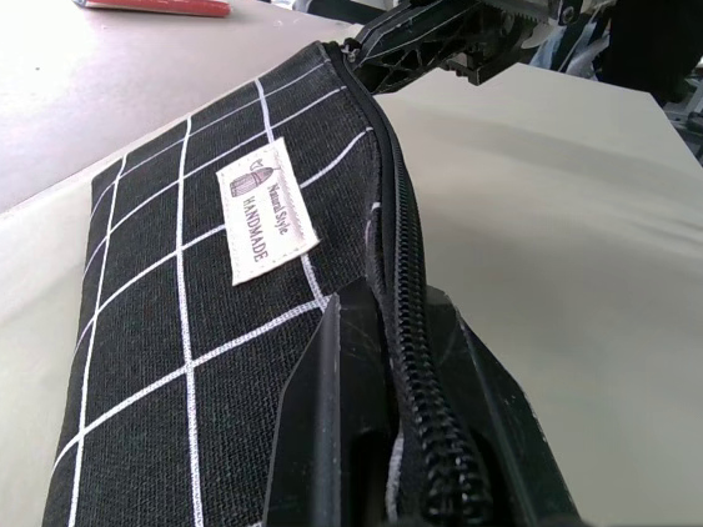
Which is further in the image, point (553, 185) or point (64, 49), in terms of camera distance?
point (64, 49)

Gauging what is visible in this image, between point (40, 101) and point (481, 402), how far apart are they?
355 millimetres

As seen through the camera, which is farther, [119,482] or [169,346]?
[169,346]

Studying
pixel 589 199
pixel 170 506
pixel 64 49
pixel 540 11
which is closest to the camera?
pixel 170 506

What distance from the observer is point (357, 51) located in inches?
7.82

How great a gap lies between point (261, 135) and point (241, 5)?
0.551 m

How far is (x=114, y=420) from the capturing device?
0.120 meters

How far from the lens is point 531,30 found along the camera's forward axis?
0.675 feet

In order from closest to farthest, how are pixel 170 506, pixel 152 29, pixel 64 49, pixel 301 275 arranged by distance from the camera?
pixel 170 506 < pixel 301 275 < pixel 64 49 < pixel 152 29

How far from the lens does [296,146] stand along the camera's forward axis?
165mm

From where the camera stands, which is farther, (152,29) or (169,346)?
(152,29)

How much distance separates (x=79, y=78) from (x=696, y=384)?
0.418 meters

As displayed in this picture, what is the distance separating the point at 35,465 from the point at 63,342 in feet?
0.152

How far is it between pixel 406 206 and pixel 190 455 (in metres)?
0.071

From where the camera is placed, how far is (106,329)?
146 mm

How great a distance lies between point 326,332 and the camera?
7.2 centimetres

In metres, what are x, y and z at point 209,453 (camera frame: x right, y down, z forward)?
(-0.030, 0.041, 0.103)

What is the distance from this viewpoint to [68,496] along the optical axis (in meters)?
0.113

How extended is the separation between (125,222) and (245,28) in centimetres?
43.6

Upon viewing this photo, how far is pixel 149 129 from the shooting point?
30.8 centimetres

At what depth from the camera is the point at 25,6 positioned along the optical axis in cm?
47.4

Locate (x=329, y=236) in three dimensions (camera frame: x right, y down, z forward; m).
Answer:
(-0.006, -0.007, 0.128)

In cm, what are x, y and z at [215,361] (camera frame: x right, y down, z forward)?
(-3.3, 2.4, 11.8)
